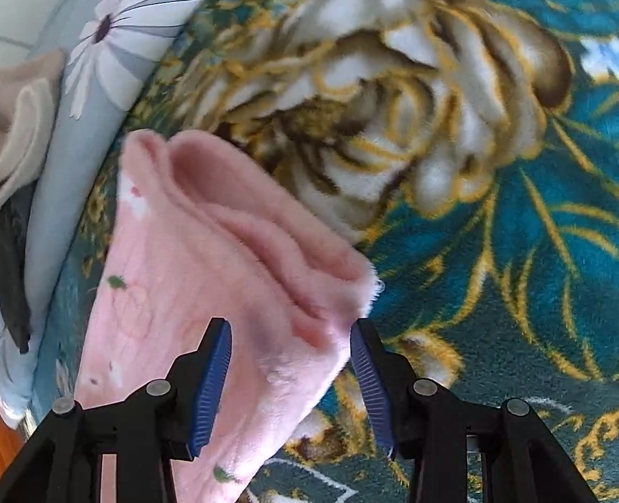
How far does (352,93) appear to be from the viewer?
0.466ft

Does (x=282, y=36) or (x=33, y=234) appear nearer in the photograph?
(x=282, y=36)

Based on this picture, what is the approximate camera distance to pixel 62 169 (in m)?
0.252

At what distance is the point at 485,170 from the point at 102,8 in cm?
37.2

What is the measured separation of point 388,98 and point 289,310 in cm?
10.4

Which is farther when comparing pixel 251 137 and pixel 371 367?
pixel 251 137

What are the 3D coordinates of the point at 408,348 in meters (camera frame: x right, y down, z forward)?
(0.042, 0.041, 0.128)

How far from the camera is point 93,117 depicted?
223mm

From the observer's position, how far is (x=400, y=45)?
130 mm

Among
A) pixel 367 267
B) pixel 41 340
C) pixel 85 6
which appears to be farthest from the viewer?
pixel 41 340

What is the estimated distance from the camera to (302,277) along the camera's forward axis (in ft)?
0.444

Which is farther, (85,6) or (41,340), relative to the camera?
(41,340)

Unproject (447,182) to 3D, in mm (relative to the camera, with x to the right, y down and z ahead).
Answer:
(56, -27, 122)

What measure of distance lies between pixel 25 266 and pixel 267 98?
395 millimetres

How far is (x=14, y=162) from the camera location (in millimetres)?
230

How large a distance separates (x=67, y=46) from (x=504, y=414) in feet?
1.668

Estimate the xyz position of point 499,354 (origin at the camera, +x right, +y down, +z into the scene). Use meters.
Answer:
(0.076, 0.041, 0.110)

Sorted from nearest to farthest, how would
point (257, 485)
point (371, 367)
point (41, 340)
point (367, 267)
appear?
point (371, 367)
point (367, 267)
point (257, 485)
point (41, 340)

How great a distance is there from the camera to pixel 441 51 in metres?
0.120

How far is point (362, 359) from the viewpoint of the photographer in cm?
10.2

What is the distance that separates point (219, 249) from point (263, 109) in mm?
83

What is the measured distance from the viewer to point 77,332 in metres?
0.310

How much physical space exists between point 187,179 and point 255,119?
0.167ft
